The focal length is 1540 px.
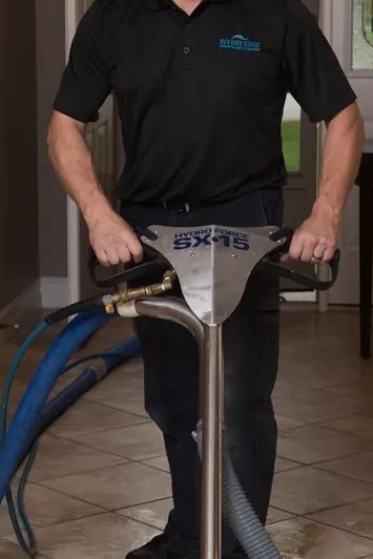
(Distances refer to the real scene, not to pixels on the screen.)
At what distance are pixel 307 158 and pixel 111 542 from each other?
13.9 ft

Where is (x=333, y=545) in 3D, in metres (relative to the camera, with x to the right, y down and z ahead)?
(0.36, 0.65, 3.73)

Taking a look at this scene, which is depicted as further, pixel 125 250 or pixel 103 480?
pixel 103 480

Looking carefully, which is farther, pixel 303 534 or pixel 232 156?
pixel 303 534

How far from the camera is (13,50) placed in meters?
6.44

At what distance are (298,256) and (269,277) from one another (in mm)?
543

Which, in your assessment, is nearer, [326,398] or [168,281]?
[168,281]

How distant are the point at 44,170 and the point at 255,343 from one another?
3781 mm

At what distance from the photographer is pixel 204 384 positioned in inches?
94.4

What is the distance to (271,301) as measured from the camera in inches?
128

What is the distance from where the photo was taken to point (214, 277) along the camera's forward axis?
7.86 feet

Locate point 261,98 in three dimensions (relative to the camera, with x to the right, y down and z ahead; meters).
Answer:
(0.15, -0.37, 3.20)

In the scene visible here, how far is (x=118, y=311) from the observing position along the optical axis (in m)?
2.58

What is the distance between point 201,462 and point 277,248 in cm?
41

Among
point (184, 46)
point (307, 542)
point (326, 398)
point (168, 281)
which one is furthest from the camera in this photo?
point (326, 398)

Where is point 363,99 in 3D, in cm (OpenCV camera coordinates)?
(77, -78, 674)

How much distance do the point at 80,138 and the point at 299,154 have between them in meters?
4.72

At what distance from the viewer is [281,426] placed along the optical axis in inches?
193

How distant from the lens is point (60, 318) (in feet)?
8.52

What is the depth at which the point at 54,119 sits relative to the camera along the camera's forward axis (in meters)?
3.24

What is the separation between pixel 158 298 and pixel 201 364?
14cm

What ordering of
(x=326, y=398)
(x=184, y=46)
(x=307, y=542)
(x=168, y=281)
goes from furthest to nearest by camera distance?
(x=326, y=398) → (x=307, y=542) → (x=184, y=46) → (x=168, y=281)

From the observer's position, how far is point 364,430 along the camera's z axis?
191 inches
